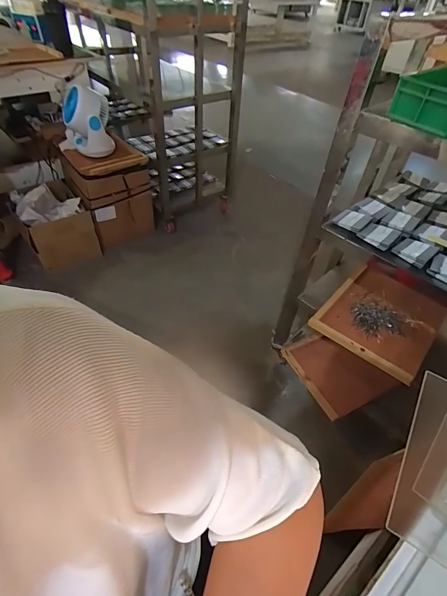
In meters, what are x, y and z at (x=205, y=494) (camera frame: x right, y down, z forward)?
(-0.011, 0.120, 0.199)

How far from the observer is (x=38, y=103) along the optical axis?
6.720 feet

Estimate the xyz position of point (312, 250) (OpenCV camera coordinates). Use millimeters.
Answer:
(247, -131, 906)

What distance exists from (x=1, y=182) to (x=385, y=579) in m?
2.076

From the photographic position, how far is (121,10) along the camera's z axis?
1.406m

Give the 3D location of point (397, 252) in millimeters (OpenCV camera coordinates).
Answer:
(414, -107, 772)

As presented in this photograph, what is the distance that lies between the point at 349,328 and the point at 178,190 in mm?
1444

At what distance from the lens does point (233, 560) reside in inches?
9.32

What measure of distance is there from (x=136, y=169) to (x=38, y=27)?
95.0cm

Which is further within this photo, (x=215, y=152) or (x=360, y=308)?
(x=215, y=152)

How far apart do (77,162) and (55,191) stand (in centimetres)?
25.2

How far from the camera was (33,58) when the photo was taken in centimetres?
159.1

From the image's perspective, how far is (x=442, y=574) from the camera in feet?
0.945

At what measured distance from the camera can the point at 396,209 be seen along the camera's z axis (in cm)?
89.2

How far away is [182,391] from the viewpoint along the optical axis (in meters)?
0.194

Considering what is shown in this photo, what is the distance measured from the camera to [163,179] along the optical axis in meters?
1.734

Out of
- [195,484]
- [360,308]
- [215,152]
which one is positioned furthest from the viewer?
[215,152]

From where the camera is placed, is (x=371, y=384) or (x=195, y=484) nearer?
(x=195, y=484)

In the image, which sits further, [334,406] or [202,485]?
[334,406]

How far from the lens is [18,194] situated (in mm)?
1641

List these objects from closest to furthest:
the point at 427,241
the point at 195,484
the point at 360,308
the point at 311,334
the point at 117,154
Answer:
the point at 195,484
the point at 427,241
the point at 360,308
the point at 311,334
the point at 117,154

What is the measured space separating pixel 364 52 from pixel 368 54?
2.2 cm

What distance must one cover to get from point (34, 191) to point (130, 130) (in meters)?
0.897
